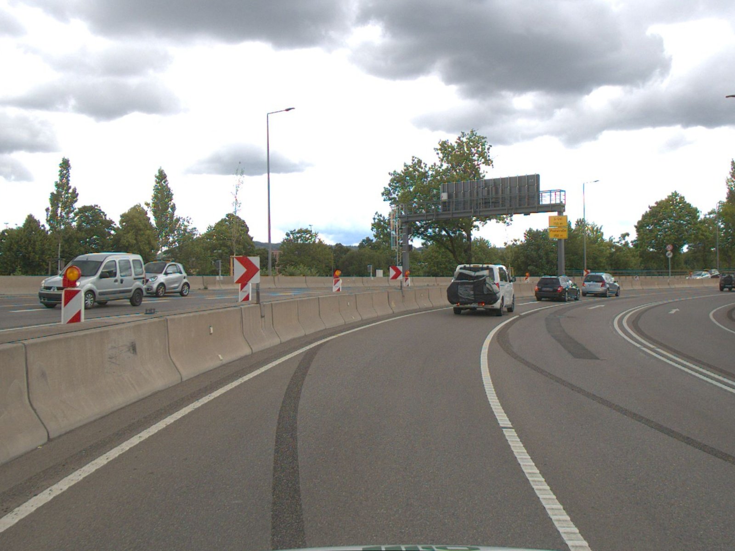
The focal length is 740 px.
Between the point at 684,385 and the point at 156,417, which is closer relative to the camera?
the point at 156,417

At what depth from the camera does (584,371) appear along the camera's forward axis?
492 inches

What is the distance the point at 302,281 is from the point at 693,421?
1718 inches

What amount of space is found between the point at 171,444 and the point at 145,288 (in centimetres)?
2123

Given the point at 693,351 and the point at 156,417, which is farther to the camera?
the point at 693,351

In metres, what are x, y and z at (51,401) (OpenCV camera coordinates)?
(-2.84, 1.08, 6.74)

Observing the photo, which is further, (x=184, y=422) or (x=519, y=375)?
(x=519, y=375)

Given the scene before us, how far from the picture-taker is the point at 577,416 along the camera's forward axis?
27.4ft

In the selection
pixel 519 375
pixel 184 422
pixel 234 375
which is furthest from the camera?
pixel 519 375

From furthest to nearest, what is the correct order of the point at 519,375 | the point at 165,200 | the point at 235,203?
the point at 235,203 > the point at 165,200 > the point at 519,375

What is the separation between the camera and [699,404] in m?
9.50

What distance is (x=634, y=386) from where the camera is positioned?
11.0 metres

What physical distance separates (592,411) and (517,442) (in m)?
2.19

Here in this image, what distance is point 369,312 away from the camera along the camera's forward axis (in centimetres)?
2420

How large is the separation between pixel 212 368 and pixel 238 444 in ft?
15.1

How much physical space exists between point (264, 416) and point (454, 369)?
16.4ft

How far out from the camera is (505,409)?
8.64m

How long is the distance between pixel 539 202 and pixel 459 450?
173 ft

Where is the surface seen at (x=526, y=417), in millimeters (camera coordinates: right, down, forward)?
(1778, 1515, 8274)

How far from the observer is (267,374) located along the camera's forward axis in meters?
11.0

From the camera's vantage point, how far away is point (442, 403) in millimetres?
9113

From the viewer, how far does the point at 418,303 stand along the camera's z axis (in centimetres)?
3111

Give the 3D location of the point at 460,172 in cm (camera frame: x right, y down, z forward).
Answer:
(945, -991, 7493)
